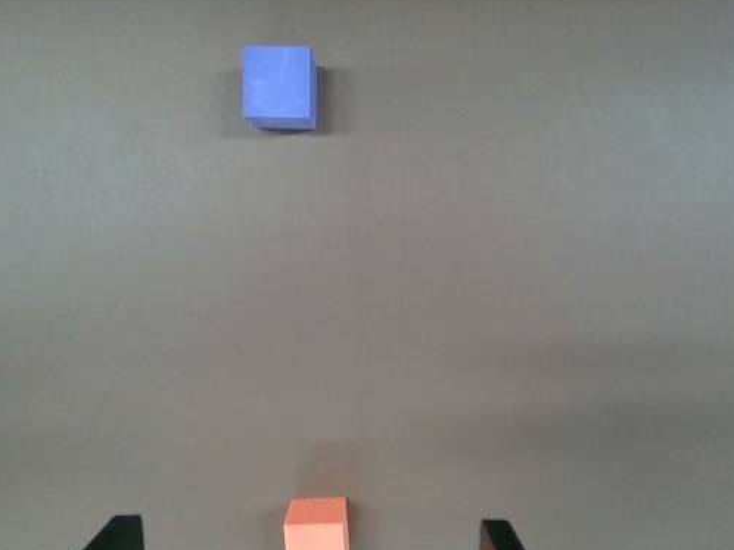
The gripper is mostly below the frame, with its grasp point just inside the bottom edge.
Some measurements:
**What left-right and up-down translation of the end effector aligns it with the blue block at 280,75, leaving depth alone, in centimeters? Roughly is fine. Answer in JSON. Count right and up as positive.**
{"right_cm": -5, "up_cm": 23}

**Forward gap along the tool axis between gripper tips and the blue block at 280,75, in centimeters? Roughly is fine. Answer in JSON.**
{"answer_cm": 36}

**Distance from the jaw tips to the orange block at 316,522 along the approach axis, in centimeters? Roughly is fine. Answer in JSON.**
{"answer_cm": 40}

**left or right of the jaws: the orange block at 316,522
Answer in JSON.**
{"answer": "left"}

